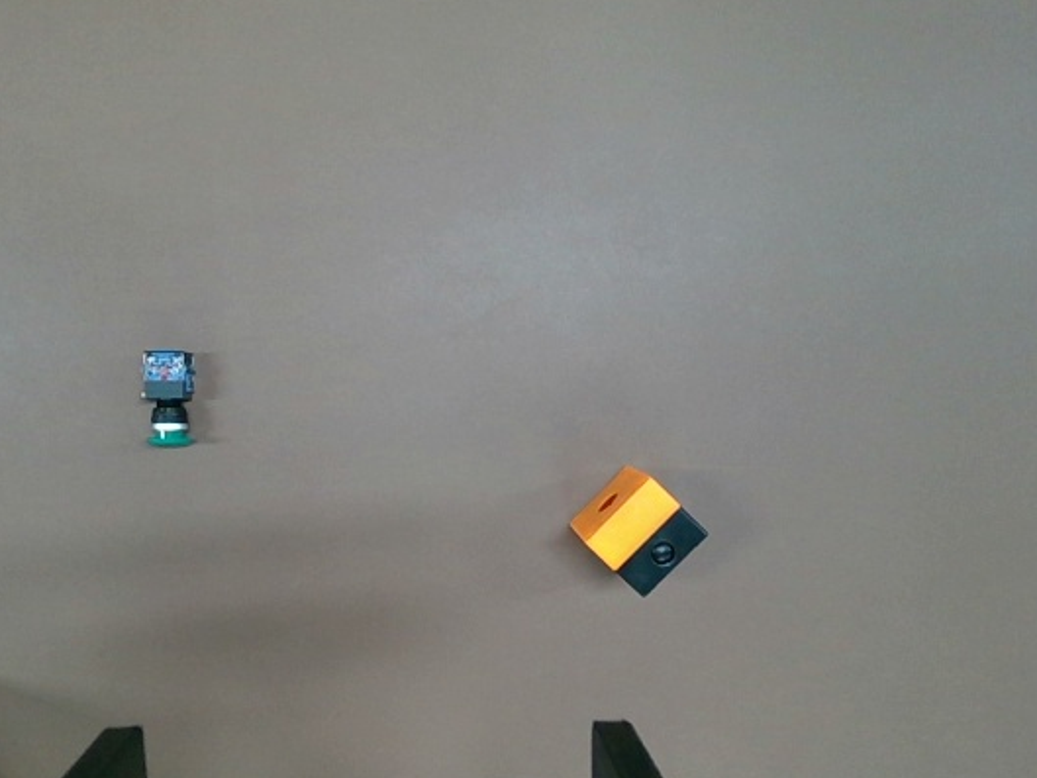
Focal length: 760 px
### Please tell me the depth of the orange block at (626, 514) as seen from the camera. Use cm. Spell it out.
fifty-eight centimetres

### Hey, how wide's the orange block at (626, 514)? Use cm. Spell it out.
seven centimetres

